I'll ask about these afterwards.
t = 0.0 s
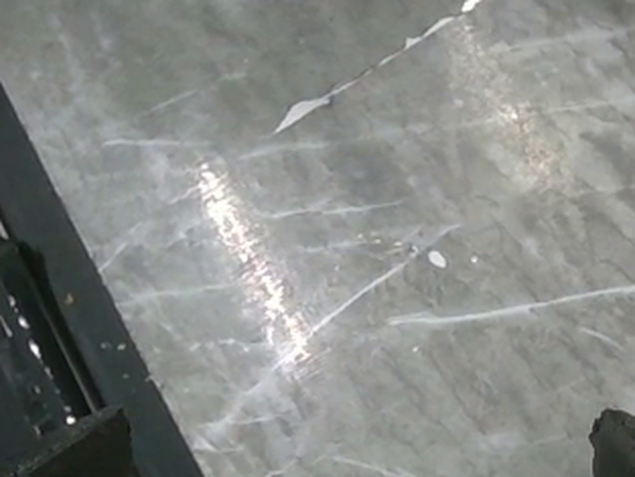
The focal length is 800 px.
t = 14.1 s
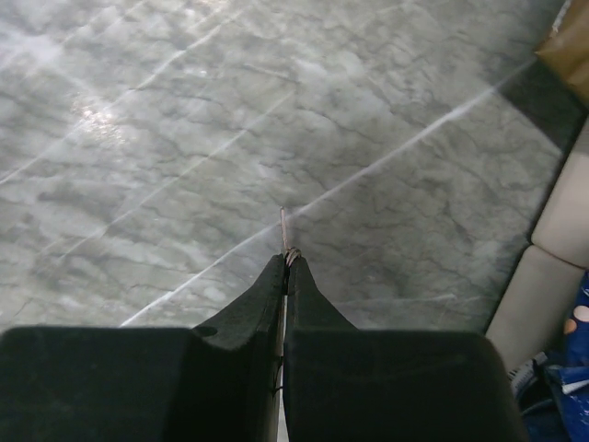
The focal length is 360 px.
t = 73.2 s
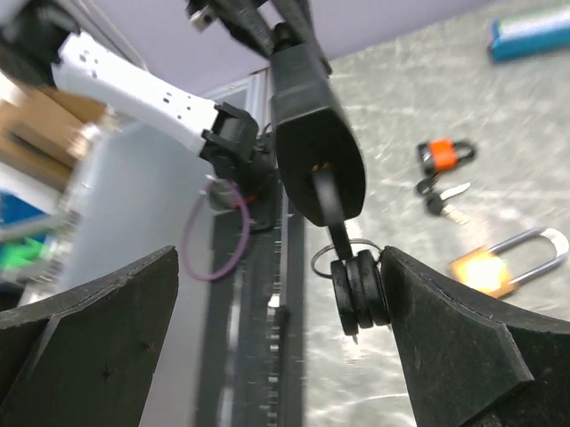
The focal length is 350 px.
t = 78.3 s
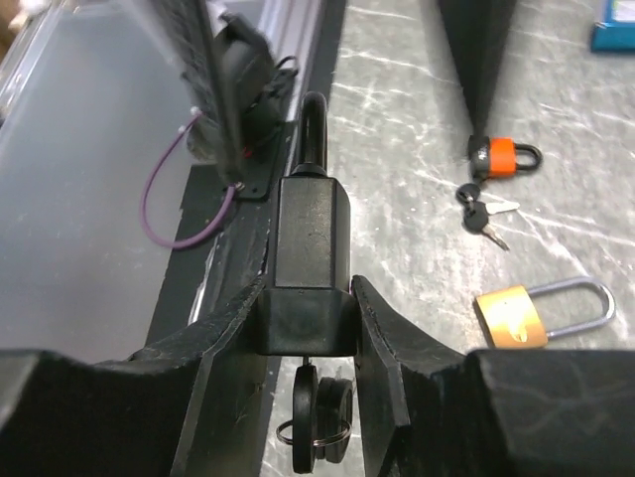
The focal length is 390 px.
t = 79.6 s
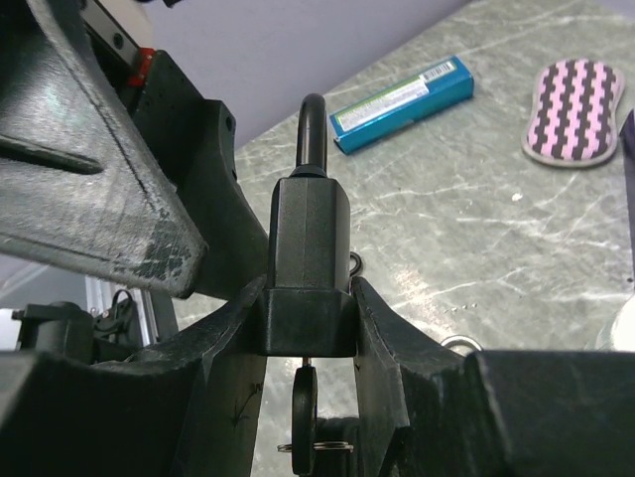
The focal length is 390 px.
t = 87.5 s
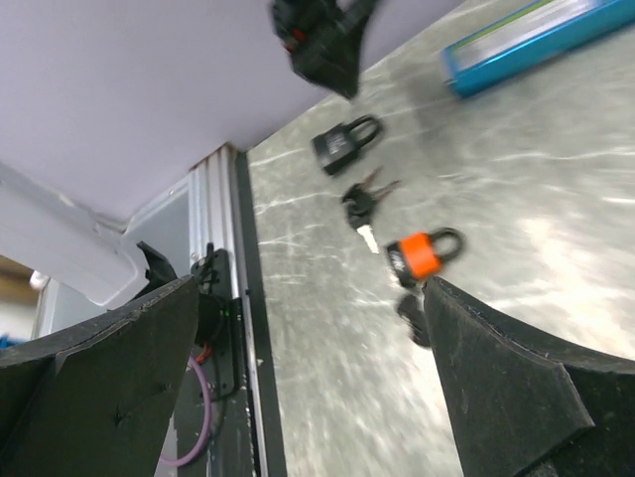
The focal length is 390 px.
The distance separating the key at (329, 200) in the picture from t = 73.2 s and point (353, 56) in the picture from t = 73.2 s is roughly 63 cm.
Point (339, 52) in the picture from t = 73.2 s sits 70 cm from the camera.
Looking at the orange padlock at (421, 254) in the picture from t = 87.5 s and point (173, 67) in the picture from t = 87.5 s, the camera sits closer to the orange padlock at (421, 254) in the picture from t = 87.5 s.
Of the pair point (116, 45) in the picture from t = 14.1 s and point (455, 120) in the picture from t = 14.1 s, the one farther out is point (455, 120) in the picture from t = 14.1 s.
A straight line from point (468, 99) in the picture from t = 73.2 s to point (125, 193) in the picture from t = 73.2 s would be 68 cm long.
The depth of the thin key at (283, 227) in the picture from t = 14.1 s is 16 cm.
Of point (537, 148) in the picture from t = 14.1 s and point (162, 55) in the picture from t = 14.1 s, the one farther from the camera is point (537, 148) in the picture from t = 14.1 s.
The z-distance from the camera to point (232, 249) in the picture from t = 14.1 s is 16 cm.
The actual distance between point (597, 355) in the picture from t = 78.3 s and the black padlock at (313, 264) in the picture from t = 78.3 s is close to 8 cm.
